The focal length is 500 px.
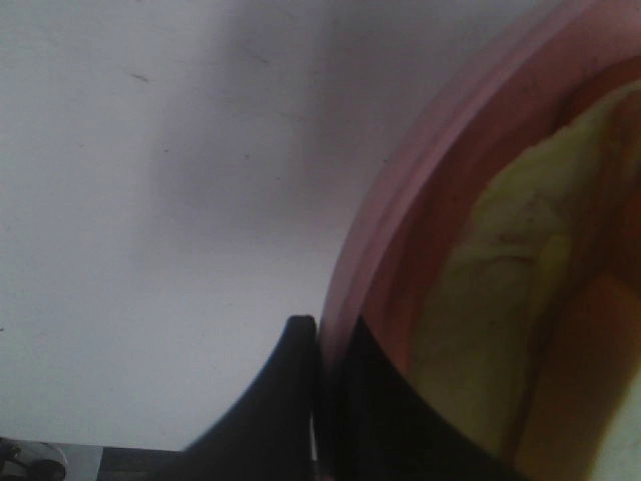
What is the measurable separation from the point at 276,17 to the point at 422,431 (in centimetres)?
15.6

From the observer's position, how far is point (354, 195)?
21.5 centimetres

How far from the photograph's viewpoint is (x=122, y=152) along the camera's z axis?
0.185 meters

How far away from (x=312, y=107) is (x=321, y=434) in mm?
130

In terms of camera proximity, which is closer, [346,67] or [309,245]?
[346,67]

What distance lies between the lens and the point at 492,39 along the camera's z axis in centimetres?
20.8

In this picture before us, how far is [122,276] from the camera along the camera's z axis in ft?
0.657

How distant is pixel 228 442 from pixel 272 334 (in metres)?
0.160

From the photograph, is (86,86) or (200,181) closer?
(86,86)

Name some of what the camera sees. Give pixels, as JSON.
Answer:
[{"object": "yellowish sandwich", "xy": [501, 271]}]

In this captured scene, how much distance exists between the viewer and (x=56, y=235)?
0.189 m

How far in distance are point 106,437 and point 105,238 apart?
0.093 metres

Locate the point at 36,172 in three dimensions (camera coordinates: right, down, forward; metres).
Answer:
(-0.101, -0.017, 0.180)

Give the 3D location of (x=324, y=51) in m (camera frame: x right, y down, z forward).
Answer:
(0.001, -0.065, 0.192)

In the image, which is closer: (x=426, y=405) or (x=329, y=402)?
(x=426, y=405)

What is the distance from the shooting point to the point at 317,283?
224mm

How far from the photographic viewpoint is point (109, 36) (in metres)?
0.172

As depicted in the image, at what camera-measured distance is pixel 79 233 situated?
0.191 m
